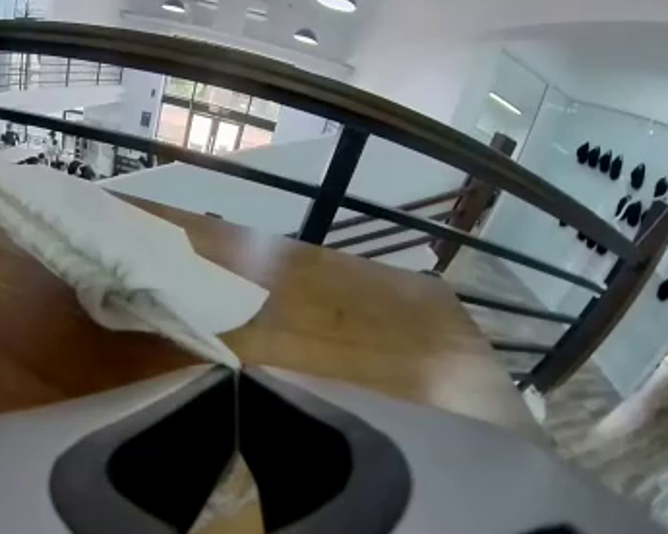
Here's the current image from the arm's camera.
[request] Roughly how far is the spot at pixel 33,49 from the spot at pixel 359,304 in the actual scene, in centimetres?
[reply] 84.1 cm
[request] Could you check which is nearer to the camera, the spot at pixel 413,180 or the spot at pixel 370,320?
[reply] the spot at pixel 370,320
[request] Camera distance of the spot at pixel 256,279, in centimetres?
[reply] 38.6 cm
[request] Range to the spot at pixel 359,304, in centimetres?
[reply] 44.5 cm
